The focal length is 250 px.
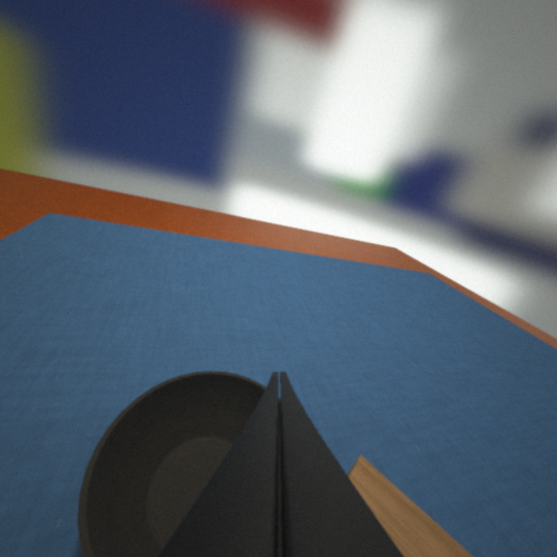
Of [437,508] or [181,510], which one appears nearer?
[181,510]

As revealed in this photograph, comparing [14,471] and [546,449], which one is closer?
[14,471]

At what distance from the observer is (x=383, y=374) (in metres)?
0.323

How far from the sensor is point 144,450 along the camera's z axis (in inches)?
6.59

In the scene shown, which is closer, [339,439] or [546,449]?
[339,439]

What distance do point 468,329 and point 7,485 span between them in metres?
0.672

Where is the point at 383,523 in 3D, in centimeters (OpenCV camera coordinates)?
(5.8, 13.6, 13.7)

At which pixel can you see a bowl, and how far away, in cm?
(162,465), 17.1 cm

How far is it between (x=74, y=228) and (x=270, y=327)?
0.406 meters

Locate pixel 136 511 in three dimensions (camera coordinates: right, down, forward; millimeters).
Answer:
(-81, 134, 145)

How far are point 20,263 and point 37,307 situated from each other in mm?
109

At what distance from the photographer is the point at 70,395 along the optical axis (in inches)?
7.91

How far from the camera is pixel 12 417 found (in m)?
0.178

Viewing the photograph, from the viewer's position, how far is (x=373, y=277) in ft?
2.174

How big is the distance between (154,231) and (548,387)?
2.528 ft

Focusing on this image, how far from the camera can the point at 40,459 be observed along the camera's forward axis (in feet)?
0.530

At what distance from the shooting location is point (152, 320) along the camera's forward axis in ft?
0.986

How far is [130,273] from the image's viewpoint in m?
0.378
